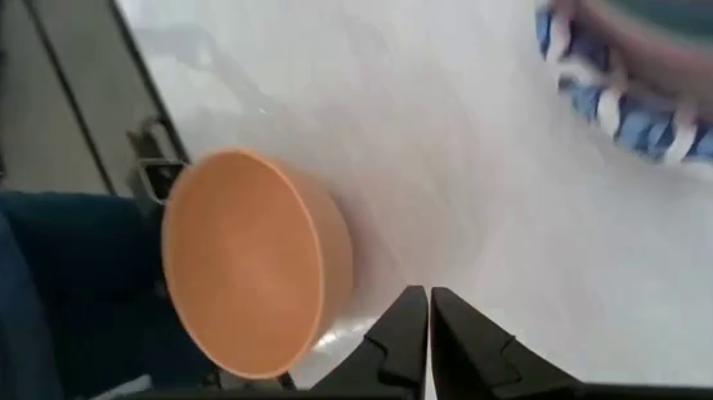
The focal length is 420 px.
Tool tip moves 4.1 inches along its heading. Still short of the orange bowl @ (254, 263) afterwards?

yes

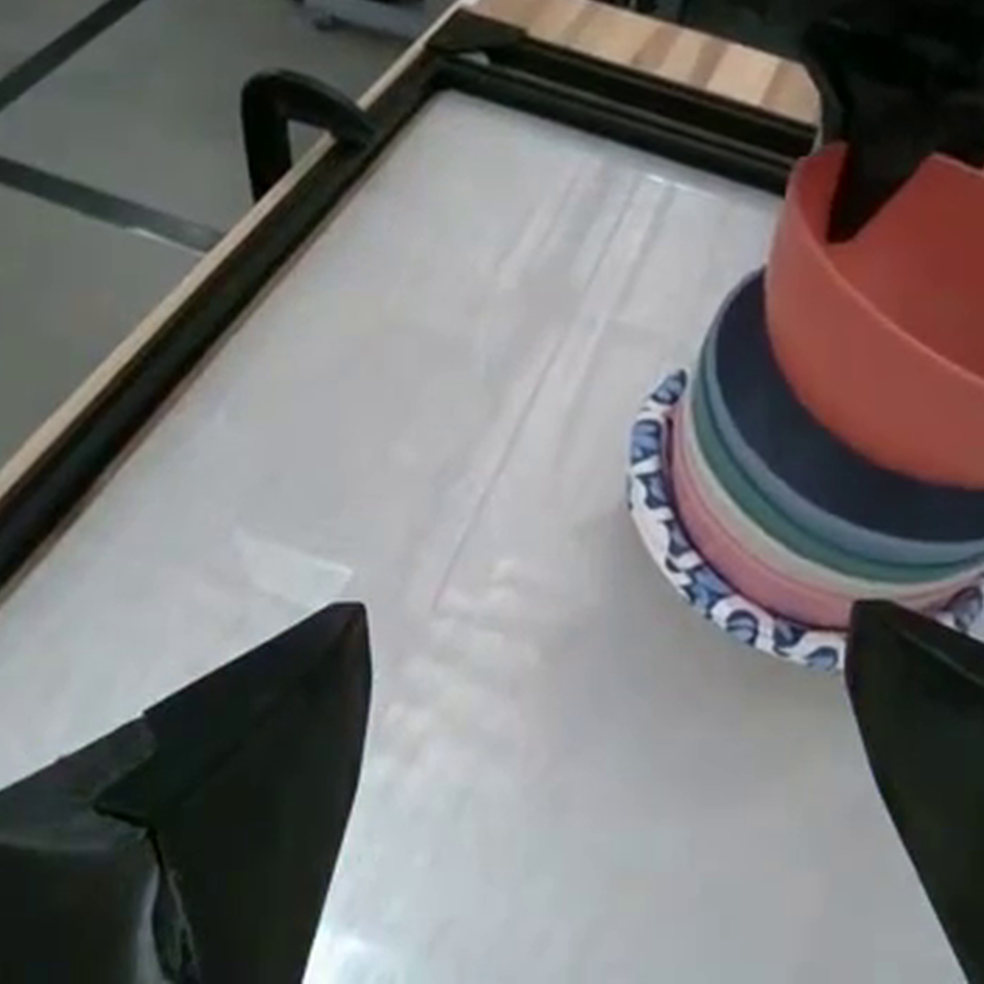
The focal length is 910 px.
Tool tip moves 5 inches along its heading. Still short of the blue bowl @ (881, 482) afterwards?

yes

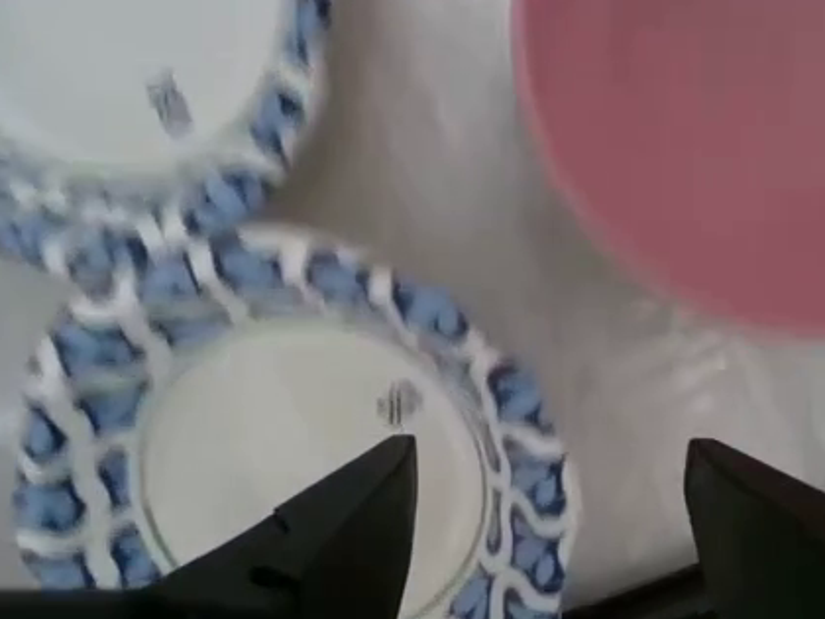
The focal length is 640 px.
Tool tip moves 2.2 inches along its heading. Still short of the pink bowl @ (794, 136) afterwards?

yes

